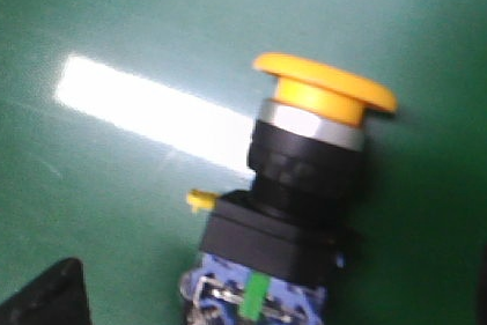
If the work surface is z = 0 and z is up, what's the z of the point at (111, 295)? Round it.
Its height is 0.00 m.

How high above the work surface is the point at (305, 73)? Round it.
It's 0.03 m up.

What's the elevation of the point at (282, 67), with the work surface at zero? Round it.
Its height is 0.03 m.

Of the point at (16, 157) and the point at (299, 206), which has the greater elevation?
It's the point at (299, 206).

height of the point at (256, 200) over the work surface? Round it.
Its height is 0.03 m.

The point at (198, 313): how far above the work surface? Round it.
It's 0.03 m up.

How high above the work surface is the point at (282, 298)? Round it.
It's 0.03 m up.

